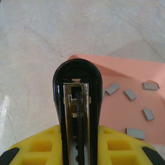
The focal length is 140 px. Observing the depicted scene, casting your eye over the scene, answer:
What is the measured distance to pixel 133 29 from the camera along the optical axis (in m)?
0.350

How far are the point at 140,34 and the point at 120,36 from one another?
0.184 ft

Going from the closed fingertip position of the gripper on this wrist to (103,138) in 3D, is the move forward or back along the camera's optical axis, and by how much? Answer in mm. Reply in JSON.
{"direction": "back", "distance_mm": 21}

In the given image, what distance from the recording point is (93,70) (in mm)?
74

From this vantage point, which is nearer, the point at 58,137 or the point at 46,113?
the point at 58,137

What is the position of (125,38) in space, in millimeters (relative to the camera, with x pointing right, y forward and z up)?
(102, 325, 104)

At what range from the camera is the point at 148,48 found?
316 mm

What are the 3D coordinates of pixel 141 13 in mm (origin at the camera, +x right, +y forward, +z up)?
(171, 397, 200)

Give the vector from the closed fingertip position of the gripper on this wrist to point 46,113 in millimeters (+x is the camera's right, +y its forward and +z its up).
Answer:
(-51, 111, -12)

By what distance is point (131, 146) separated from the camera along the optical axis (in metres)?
0.064

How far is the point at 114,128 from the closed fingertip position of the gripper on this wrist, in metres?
0.129

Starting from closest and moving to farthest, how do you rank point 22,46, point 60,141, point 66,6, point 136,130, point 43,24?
point 60,141 → point 136,130 → point 22,46 → point 43,24 → point 66,6

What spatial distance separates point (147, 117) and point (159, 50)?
0.181 m

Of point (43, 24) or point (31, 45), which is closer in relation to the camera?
point (31, 45)

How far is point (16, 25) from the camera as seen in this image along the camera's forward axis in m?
0.303

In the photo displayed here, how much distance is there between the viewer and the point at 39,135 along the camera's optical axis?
75 mm

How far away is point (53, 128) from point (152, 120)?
0.191m

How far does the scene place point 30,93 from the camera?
0.715 feet

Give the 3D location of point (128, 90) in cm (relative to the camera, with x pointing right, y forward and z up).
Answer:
(7.9, 23.9, -1.5)

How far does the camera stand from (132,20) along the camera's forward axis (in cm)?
37.0

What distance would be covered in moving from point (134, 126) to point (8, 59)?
9.89 inches

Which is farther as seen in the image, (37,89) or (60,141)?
(37,89)

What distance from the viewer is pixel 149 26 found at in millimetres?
366

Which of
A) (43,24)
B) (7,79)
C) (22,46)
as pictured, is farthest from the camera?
(43,24)

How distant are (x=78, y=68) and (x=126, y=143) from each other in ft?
0.148

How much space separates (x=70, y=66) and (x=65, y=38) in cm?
24.7

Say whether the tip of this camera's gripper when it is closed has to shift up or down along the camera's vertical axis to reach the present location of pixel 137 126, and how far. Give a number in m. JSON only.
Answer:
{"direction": "down", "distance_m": 0.033}
